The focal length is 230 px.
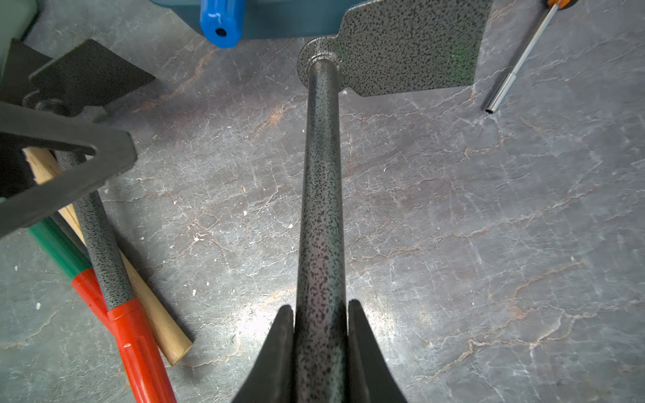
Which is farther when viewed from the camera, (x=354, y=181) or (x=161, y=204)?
(x=161, y=204)

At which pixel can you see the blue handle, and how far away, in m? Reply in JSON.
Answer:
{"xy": [220, 17], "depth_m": 0.144}

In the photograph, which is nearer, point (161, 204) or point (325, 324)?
point (325, 324)

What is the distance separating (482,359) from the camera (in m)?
0.204

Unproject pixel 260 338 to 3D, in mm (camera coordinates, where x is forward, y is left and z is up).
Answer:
(238, 61, -140)

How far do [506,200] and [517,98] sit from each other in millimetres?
91

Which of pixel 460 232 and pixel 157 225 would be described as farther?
pixel 157 225

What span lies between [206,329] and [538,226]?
34.4 centimetres

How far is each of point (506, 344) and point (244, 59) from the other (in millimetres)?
376

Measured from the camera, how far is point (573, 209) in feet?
0.657

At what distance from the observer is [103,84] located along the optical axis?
0.855 ft

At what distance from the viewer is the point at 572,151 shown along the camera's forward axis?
0.203 m

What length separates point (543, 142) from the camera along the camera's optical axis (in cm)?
20.7

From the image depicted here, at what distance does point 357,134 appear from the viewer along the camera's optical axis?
23.5 cm

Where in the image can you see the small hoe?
(320, 168)

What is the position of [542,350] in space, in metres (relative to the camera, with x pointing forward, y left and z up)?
(0.197, -0.197, -0.126)

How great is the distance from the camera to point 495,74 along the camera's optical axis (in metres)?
0.216

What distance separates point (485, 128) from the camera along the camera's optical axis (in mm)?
216

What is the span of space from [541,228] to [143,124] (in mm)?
438
